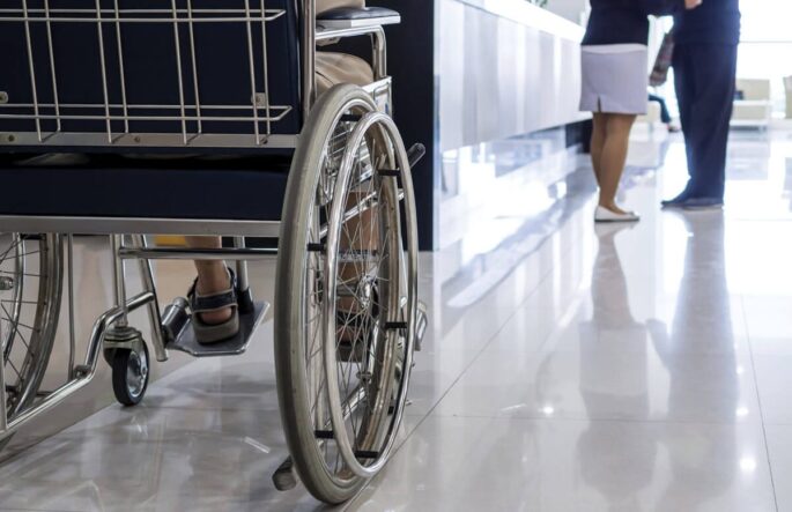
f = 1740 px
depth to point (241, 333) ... 3.21 m
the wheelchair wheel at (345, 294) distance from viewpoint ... 2.79 m
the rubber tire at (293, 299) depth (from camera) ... 2.39 m
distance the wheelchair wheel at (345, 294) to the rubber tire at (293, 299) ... 0.41 m
